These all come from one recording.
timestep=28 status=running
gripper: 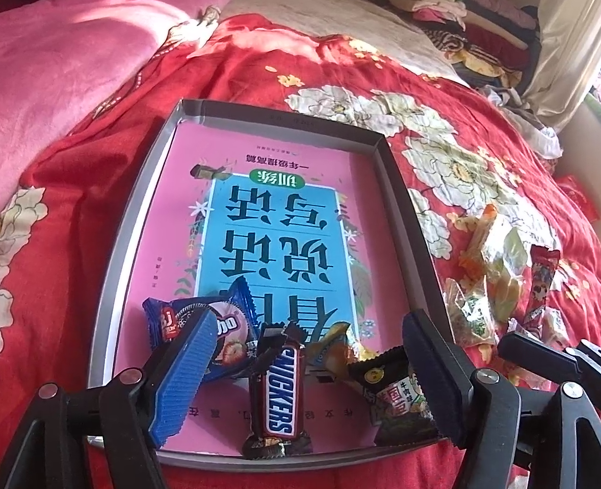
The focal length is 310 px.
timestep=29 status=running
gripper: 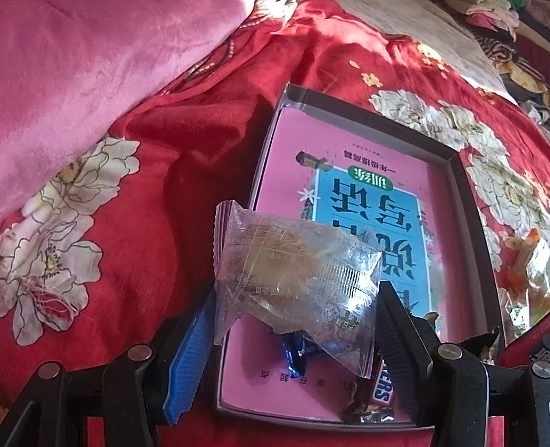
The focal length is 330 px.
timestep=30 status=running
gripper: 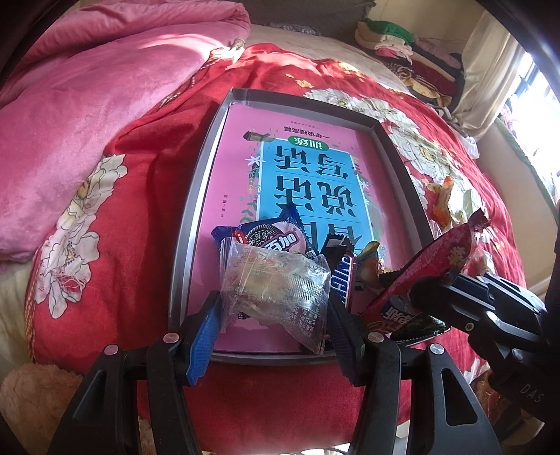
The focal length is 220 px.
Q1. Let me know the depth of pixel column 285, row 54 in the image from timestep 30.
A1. 0.422 m

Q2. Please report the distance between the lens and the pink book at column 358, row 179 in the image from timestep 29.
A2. 0.313 m

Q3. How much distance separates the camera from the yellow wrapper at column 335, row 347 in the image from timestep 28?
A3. 0.185 m

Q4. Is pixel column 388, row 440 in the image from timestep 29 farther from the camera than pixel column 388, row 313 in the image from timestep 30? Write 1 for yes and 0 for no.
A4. 1

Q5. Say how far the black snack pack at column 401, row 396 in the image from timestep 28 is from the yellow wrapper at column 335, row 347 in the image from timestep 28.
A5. 0.051 m

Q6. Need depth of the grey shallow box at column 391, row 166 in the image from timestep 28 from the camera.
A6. 0.306 m

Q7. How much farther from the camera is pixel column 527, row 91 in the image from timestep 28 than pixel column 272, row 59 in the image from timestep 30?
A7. 0.930 m

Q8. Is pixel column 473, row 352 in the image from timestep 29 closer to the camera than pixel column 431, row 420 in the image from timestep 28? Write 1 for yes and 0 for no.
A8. 0

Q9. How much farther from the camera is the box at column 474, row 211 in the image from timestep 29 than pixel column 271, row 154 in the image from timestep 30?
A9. 0.077 m

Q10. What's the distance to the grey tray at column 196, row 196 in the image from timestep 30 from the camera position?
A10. 0.164 m

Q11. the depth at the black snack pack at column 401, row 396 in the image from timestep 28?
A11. 0.151 m

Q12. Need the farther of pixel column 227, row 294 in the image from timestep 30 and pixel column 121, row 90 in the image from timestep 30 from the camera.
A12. pixel column 121, row 90 in the image from timestep 30

